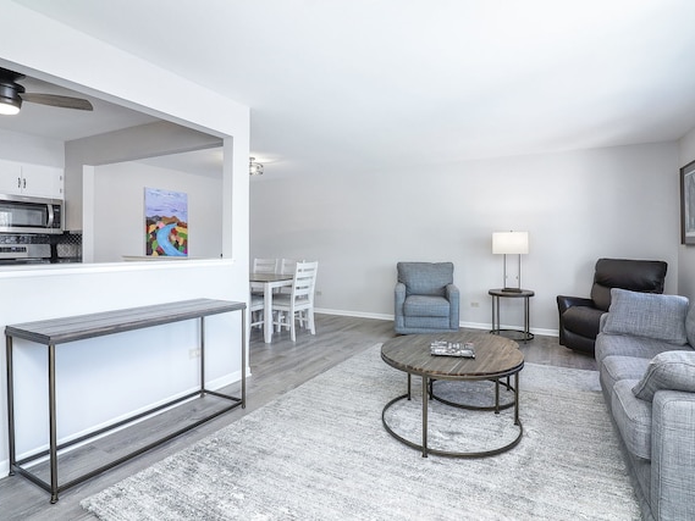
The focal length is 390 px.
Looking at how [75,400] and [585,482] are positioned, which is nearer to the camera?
[585,482]

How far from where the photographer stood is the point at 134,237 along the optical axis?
590cm

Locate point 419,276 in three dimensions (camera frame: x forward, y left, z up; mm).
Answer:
(5417, -1006, -220)

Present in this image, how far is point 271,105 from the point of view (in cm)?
350

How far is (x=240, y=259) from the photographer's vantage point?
3.47 meters

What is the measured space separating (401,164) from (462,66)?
125 inches

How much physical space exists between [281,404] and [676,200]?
15.9 feet

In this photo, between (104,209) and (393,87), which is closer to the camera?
(393,87)

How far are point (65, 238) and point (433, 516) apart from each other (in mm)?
5489

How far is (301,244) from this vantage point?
6.99 metres

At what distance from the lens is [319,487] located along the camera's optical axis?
1881mm

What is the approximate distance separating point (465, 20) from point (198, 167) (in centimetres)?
520

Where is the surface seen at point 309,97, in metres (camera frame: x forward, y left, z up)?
(3.28, 0.31, 1.36)

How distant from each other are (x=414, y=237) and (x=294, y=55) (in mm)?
3807

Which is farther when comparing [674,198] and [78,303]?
[674,198]

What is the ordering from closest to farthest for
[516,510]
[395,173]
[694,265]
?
1. [516,510]
2. [694,265]
3. [395,173]

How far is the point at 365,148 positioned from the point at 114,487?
164 inches

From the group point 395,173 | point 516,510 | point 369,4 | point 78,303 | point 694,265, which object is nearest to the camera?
point 516,510

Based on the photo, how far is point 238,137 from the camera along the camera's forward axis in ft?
11.2

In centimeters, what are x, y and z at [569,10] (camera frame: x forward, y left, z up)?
(198, -115, 129)

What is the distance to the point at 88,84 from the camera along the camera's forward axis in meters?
2.37

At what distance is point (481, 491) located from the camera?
1817 mm

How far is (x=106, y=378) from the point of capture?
2.56 meters
